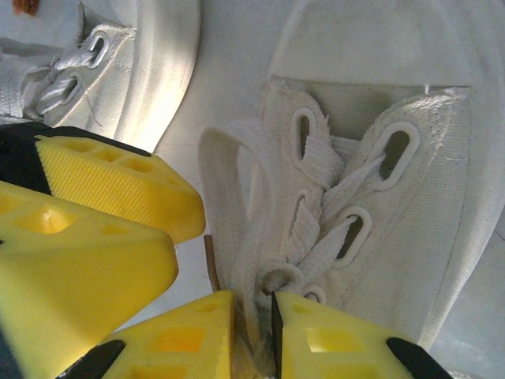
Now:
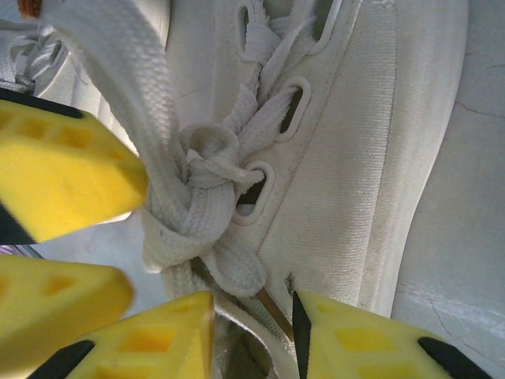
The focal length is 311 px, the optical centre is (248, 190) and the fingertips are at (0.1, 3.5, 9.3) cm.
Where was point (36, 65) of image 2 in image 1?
[47, 100]
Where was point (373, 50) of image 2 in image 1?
[441, 203]
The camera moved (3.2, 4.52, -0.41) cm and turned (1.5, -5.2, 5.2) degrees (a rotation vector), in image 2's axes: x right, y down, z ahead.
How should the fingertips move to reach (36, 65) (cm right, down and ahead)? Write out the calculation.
In image 1: (47, 100)
Lens distortion: small
With the camera's turn undone = (47, 100) rotated by (-1.5, 5.2, -5.2) degrees = (80, 129)
Parallax in y = 129 - 65 = 64 px
Pixels from centre = 129 - 190 = -61 px
Depth = (focal length · move down - pixels from centre · move ahead) / parallax = (311 · 4.52 - (-61) · (-0.41)) / 64 = (1405.72 - 25.01) / 64 = 1380.71 / 64 = 21.6 cm
Right of the camera ≈ -14.9 cm
Down from the camera ≈ -8.8 cm
Offset = (right, down, depth) - fingertips = (-14.9, -8.8, 21.6) - (0.1, 3.5, 9.3) = (-15.0, -12.3, 12.3) cm
Between the fingers? no
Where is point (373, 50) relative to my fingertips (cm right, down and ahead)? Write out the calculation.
In image 1: (441, 203)
Lens distortion: small
With the camera's turn undone = (441, 203) rotated by (-1.5, 5.2, -5.2) degrees = (483, 192)
Parallax in y = 192 - 50 = 142 px
Pixels from centre = 192 - 190 = 2 px
Depth = (focal length · move down - pixels from centre · move ahead) / parallax = (311 · 4.52 - 2 · (-0.41)) / 142 = (1405.72 - (-0.82)) / 142 = 1406.54 / 142 = 9.9 cm
Right of the camera = (x - centre x) · depth / focal length = (373 - 248) · 9.9 / 311 = 4.0 cm
Down from the camera = (y - centre y) · depth / focal length = (50 - 190) · 9.9 / 311 = -4.5 cm
Offset = (right, down, depth) - fingertips = (4.0, -4.5, 9.9) - (0.1, 3.5, 9.3) = (3.9, -8.0, 0.6) cm
Between the fingers? no
